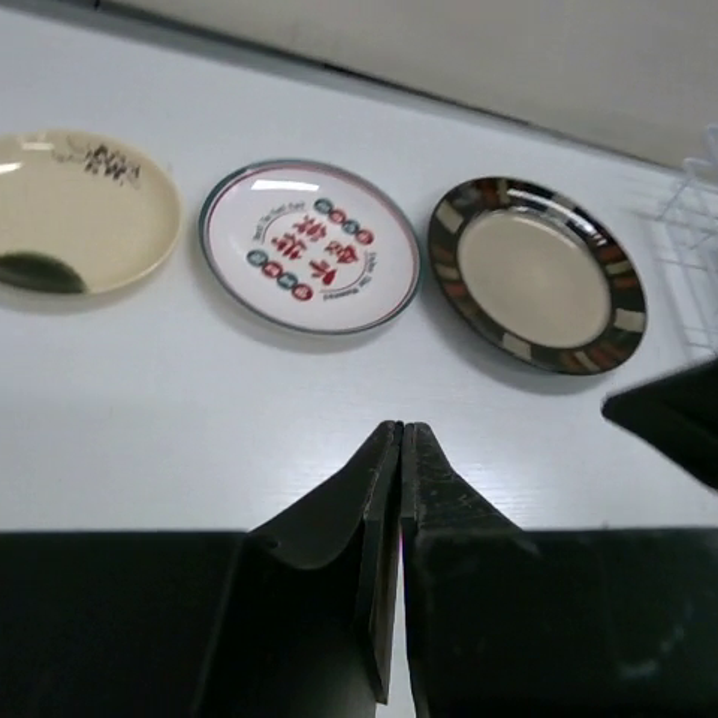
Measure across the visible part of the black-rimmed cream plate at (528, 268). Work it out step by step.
Physical size ≈ 21.9 cm
Opposite edges: (451, 190), (622, 361)
Apparent size = √((622 - 451)² + (361 - 190)²) = 242 px
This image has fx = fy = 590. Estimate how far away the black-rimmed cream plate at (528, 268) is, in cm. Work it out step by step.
Distance from the camera = focal length · physical size / apparent size = 590 · 21.9 / 242 = 53.4 cm
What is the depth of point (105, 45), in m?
0.52
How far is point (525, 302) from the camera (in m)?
0.53
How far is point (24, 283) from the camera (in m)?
0.37
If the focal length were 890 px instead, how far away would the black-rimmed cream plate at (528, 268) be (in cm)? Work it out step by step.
Distance from the camera = focal length · physical size / apparent size = 890 · 21.9 / 242 = 80.5 cm
